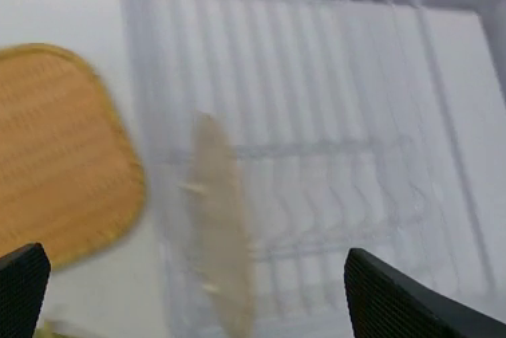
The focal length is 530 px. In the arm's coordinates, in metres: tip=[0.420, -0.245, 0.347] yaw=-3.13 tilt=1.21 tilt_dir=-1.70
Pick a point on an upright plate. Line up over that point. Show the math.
Upright plate: at (222, 230)
Where the gripper would land: (69, 320)
Error right in the picture: about 0.076 m
Error up in the picture: about 0.051 m
Picture right, in the arm's axes = (cos(yaw), sin(yaw)) = (cos(-3.13), sin(-3.13)) = (-1.000, -0.012)
Picture up, in the arm's axes = (-sin(yaw), cos(yaw)) = (0.012, -1.000)
Move = error right * picture right + error up * picture up = 0.076 * (-1.000, -0.012) + 0.051 * (0.012, -1.000) = (-0.075, -0.052) m
Target = tip + move = (0.420, -0.245) + (-0.075, -0.052) = (0.345, -0.297) m
Length of the move = sqrt((-0.075)^2 + (-0.052)^2) = 0.091 m
Lined up already (within 0.02 m)? 0.091 >= 0.02, so no
